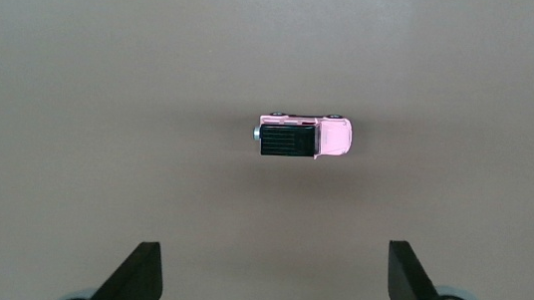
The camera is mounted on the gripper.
Operator: hand lined up w/ the small pink jeep toy to within 0.98 inches? True or false?
Robot: True.
Operator: How far does the small pink jeep toy lie from the point of view of this shot? Answer in inches. Just the number.
Robot: 19.7
